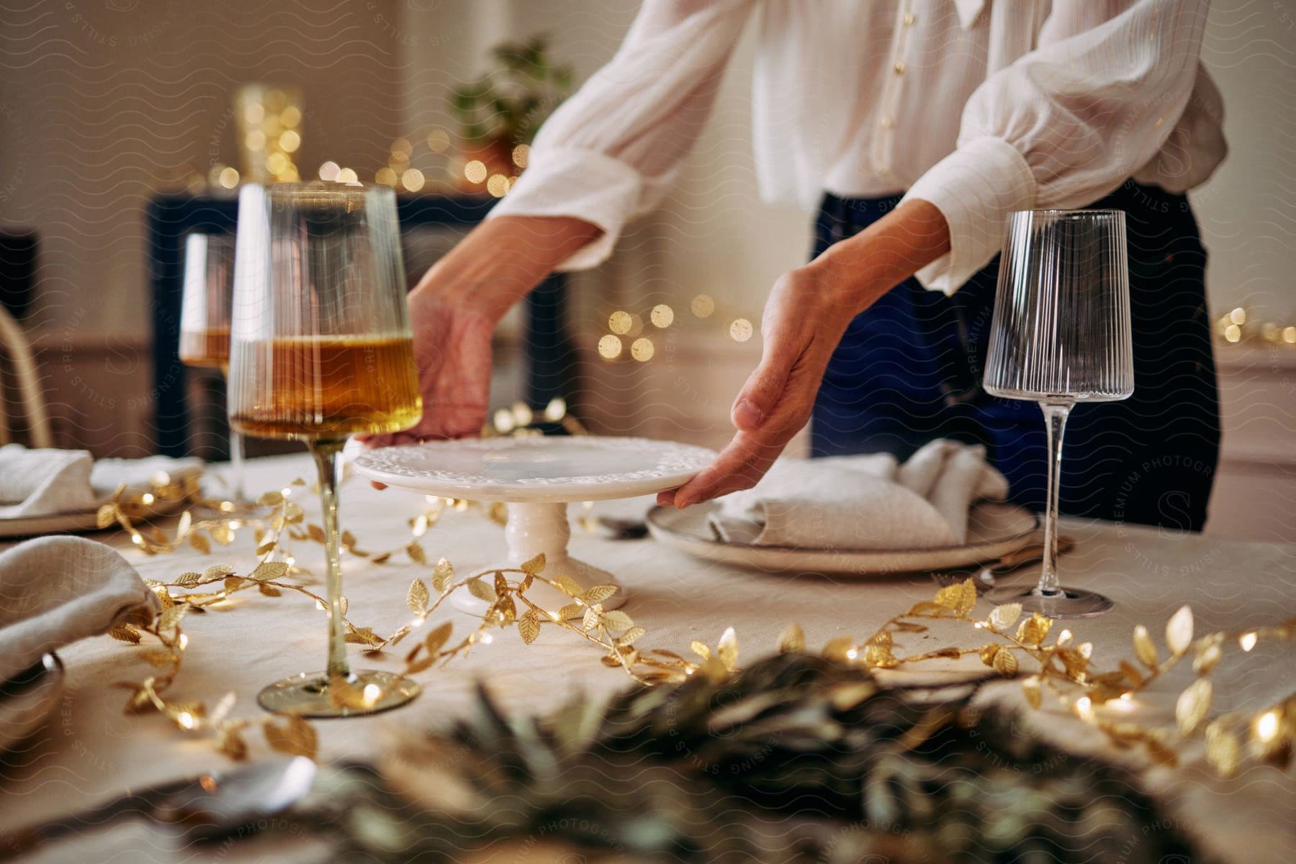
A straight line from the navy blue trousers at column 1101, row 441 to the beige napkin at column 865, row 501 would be 37.6 cm long.
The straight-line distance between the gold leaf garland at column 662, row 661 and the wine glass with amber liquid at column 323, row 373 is 24.2 cm.
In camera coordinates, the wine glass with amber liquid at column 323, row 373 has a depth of 73.3 cm.
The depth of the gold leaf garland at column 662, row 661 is 81.1 cm.
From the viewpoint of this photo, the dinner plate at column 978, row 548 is 94.7 cm away.
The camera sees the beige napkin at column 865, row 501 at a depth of 96.6 cm.
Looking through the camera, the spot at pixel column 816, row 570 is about 96.0 cm away.
